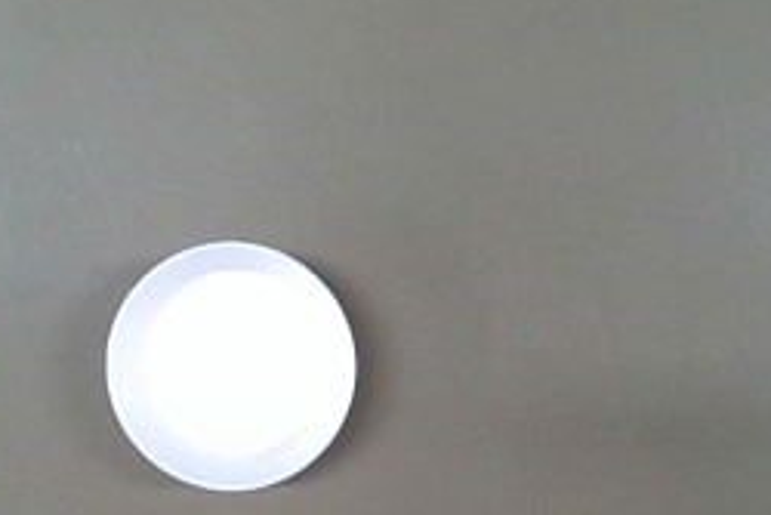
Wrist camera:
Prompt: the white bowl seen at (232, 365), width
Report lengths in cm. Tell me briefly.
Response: 12.6 cm wide.

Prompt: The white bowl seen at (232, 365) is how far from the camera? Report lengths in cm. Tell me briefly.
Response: Approximately 61.4 cm.

